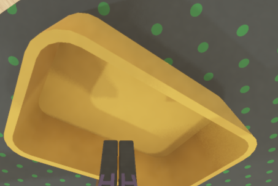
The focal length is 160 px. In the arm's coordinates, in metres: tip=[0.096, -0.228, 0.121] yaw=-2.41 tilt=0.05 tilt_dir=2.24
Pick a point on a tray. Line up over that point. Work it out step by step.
Tray: pixel (119, 109)
Going straight down, the gripper lands at: (119, 105)
Gap right in the image ≈ 0.001 m
Gap up in the image ≈ -0.005 m
Image right, in the arm's axes = (cos(yaw), sin(yaw)) = (cos(-2.41), sin(-2.41)) = (-0.744, -0.668)
Image up, in the arm's axes = (-sin(yaw), cos(yaw)) = (0.668, -0.744)
Move = gap right × image right + gap up × image up = 0.001 × (-0.744, -0.668) + (-0.005) × (0.668, -0.744) = (-0.004, 0.003) m
Goal = tip + move = (0.096, -0.228) + (-0.004, 0.003) = (0.092, -0.225) m
Distance to move = √((-0.004)² + 0.003²) = 0.005 m
Lined up before the move (within 0.02 m)? 0.005 < 0.02, so yes
